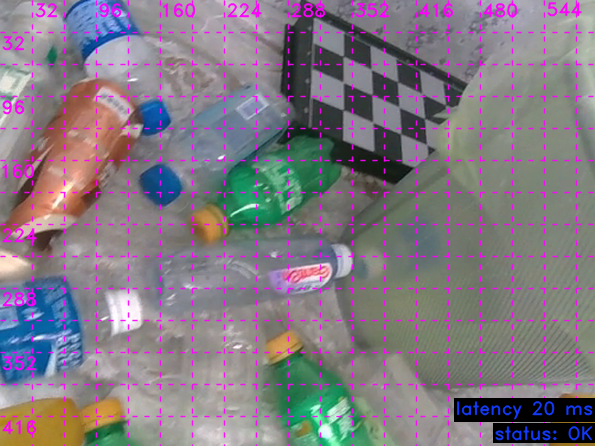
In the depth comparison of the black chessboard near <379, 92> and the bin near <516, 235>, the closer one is the bin.
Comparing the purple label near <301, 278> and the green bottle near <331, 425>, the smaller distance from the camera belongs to the green bottle.
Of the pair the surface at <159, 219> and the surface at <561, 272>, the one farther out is the surface at <159, 219>.
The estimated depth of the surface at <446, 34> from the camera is 66.3 centimeters.
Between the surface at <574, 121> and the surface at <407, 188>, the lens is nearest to the surface at <574, 121>.
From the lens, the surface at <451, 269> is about 34.9 centimeters away.
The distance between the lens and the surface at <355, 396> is 38.7 centimeters.
